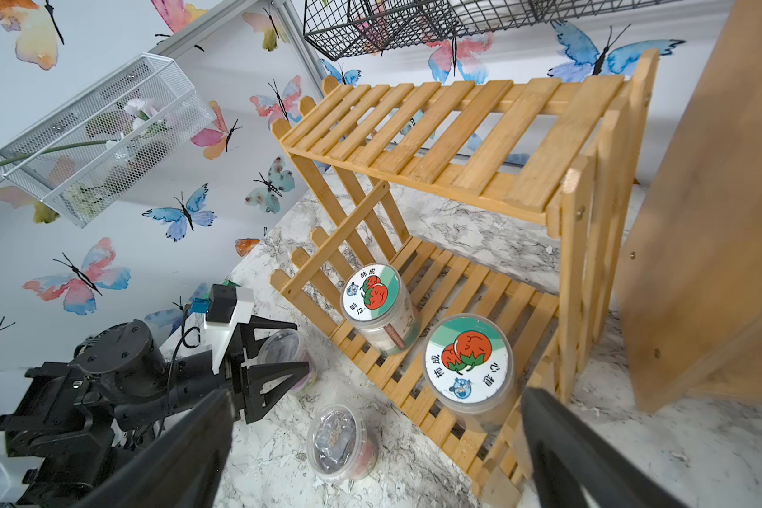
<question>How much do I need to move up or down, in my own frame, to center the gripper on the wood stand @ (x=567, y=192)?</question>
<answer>0.046 metres up</answer>
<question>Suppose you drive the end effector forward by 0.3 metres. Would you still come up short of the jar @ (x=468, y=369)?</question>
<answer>No</answer>
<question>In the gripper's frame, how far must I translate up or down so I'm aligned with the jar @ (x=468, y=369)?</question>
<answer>0.137 metres down</answer>
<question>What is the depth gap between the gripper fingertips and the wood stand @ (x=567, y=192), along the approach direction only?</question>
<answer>0.061 metres</answer>
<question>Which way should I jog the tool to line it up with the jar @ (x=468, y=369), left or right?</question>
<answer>Right</answer>
